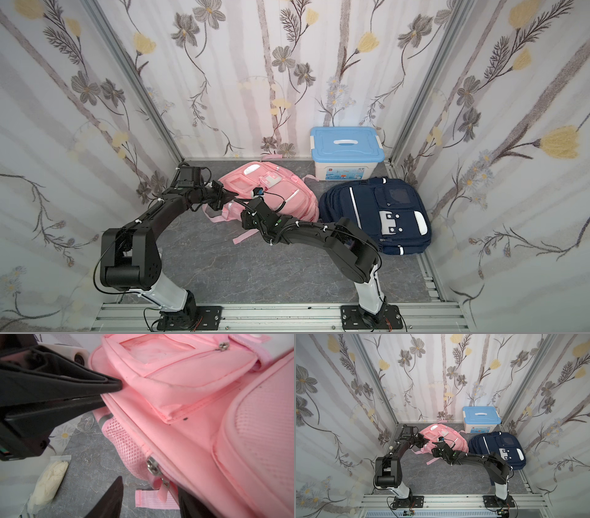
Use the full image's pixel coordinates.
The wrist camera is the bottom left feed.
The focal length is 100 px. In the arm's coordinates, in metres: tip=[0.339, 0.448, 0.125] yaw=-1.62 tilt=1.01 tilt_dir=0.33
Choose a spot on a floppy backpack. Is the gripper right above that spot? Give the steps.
Floppy backpack: at (198, 405)
Going straight down, the gripper lands at: (179, 481)
Gap right in the image: about 0.054 m
Gap up in the image: about 0.059 m
Image right, in the arm's axes = (cos(yaw), sin(yaw)) = (cos(-1.62), sin(-1.62)) = (-0.049, -0.999)
Image up, in the arm's axes = (-sin(yaw), cos(yaw)) = (0.999, -0.049)
Move = gap right * image right + gap up * image up = 0.054 * (-0.049, -0.999) + 0.059 * (0.999, -0.049) = (0.056, -0.057) m
New position = tip + move = (0.339, 0.448) + (0.056, -0.057) = (0.395, 0.391) m
Length of the move = sqrt(0.056^2 + (-0.057)^2) = 0.080 m
Lined up (within 0.02 m)? 0.080 >= 0.02, so no
